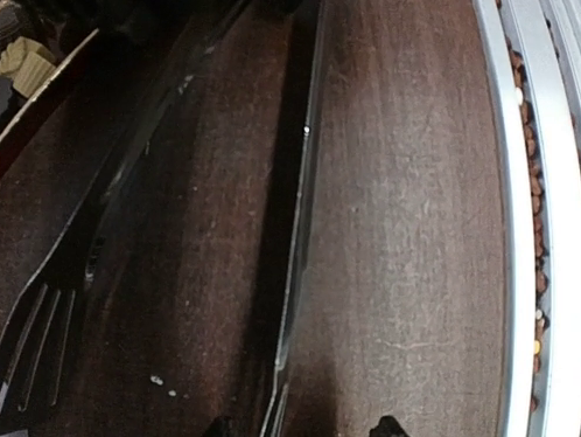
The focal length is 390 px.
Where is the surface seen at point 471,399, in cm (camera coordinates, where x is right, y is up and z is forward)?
(6.5, -6.5, 12.1)

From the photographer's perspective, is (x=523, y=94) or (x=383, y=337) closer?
(x=383, y=337)

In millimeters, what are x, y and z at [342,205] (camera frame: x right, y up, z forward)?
(18, 5, 135)

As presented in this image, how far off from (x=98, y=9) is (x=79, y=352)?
125mm

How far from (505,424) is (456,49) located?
154 millimetres

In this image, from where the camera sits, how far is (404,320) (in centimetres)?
12.7

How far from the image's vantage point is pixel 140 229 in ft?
0.44

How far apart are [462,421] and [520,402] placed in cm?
2.6

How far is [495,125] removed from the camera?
0.14 metres

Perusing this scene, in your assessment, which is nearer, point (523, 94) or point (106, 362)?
point (106, 362)

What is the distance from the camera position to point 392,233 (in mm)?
133

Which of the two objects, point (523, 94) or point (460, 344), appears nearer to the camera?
point (460, 344)

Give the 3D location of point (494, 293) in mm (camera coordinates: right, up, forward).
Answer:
(74, -27, 129)

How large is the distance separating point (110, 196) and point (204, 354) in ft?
0.22

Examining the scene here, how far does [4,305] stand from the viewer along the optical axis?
0.13m

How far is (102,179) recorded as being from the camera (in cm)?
13.8

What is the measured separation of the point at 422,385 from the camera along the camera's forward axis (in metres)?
0.12

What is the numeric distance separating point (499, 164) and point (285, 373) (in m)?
0.11

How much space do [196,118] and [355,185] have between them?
0.06m

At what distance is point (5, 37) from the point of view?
0.432ft

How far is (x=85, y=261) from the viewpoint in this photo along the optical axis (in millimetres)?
131
